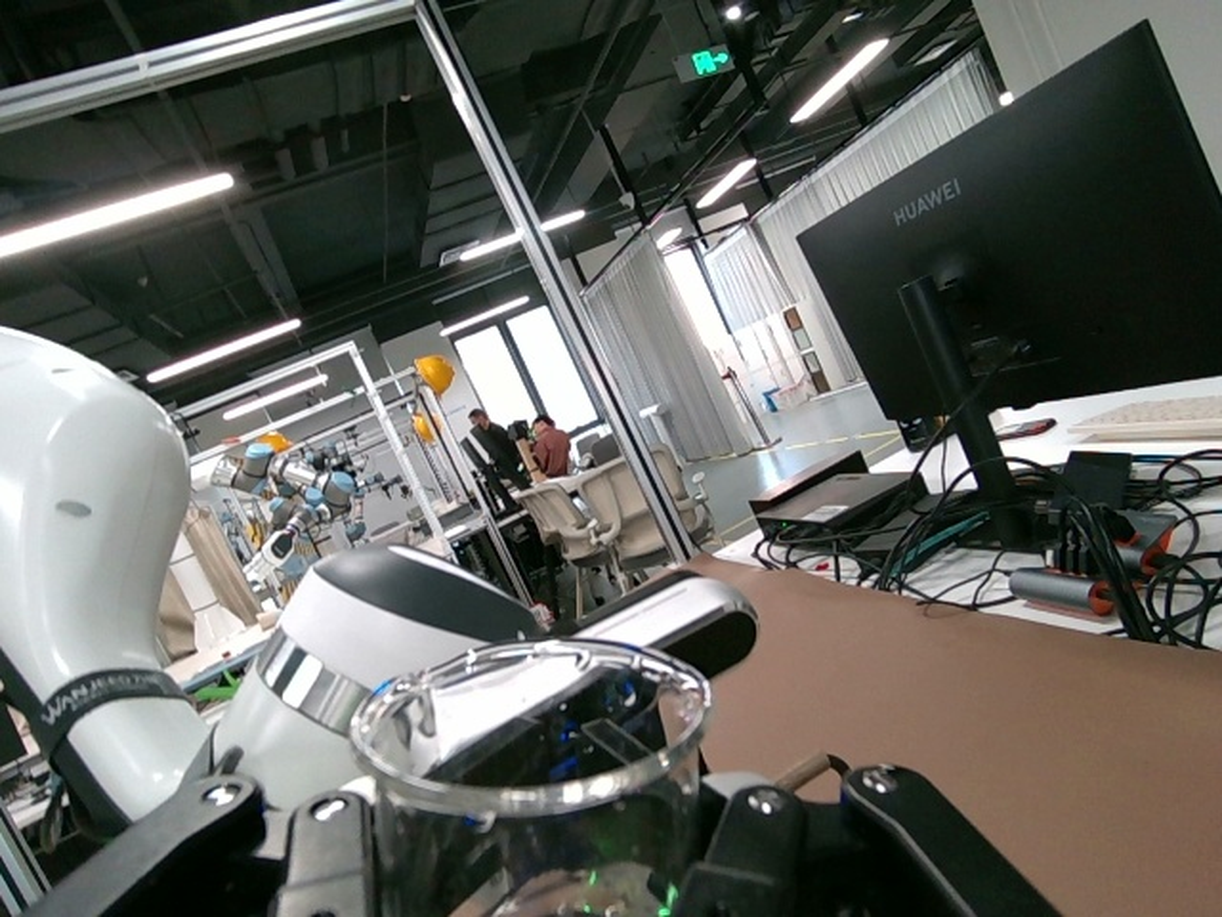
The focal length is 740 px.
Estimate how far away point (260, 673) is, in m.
0.281
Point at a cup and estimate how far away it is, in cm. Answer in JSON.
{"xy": [531, 765], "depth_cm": 12.5}
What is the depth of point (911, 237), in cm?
89.5
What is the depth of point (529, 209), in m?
1.353
